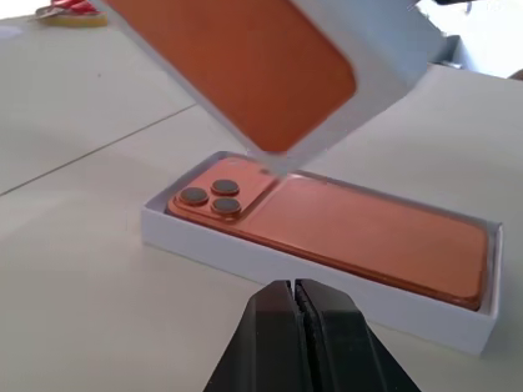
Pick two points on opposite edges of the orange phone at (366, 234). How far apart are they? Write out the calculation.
True size ≈ 15.5 cm
Endpoints: (189, 183), (485, 269)
Size in the image = √((485 - 189)² + (269 - 183)²) = 308 px
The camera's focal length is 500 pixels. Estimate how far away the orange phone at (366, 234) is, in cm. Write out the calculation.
Distance from the camera = focal length · true size / size in the image = 500 · 15.5 / 308 = 25.2 cm
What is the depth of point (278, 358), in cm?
6.8
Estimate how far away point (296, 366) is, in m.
0.07
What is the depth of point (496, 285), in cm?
21.5
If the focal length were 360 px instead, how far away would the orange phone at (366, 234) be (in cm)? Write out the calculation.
Distance from the camera = focal length · true size / size in the image = 360 · 15.5 / 308 = 18.1 cm
